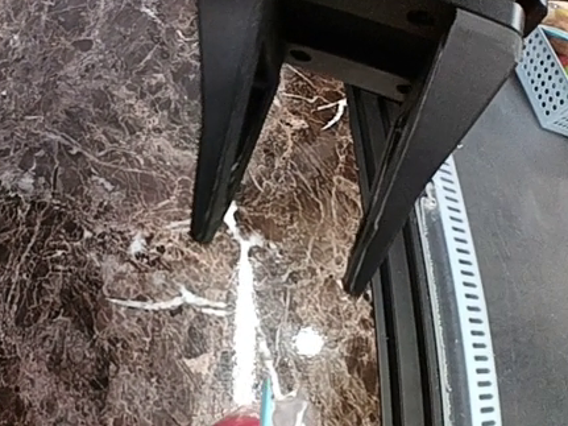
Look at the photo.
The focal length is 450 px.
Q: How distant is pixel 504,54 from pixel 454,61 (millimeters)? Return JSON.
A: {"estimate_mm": 14}
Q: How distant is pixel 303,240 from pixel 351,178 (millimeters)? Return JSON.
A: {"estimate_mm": 82}
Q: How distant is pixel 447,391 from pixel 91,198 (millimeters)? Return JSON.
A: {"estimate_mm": 282}
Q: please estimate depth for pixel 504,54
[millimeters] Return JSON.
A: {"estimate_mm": 99}
